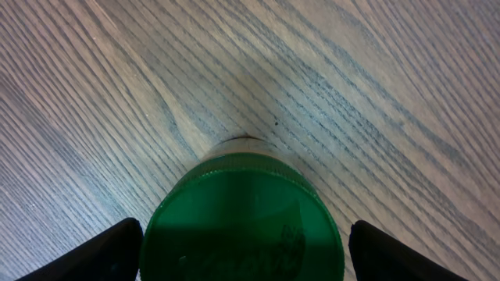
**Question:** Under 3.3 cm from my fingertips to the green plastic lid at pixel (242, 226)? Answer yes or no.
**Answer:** Yes

